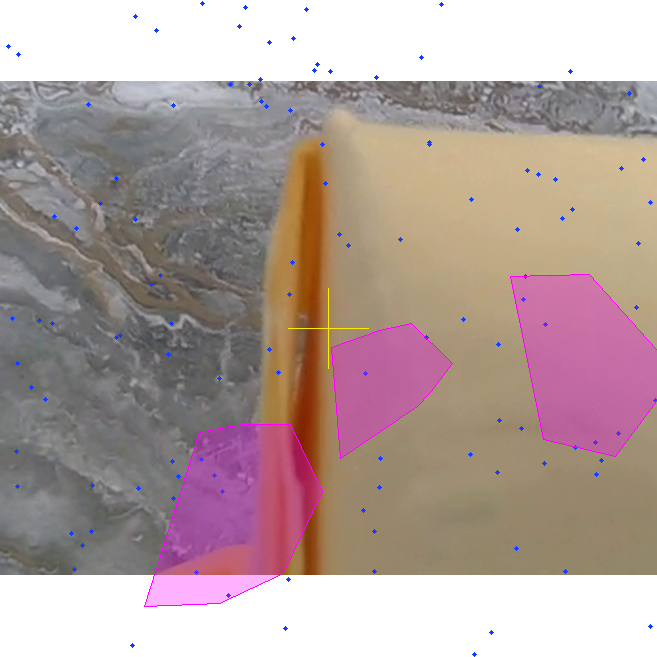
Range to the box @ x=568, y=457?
Estimated at 64 mm.
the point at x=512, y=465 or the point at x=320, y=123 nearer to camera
That would be the point at x=512, y=465.
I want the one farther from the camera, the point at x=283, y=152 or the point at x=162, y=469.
The point at x=283, y=152, I'd say.
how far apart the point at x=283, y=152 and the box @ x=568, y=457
154 mm
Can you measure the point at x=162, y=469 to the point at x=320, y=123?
The distance is about 114 mm.
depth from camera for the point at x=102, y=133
The camera is 191 mm from the point at x=102, y=133.
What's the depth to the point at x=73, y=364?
Close to 152 mm.
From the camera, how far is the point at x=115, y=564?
133 mm.
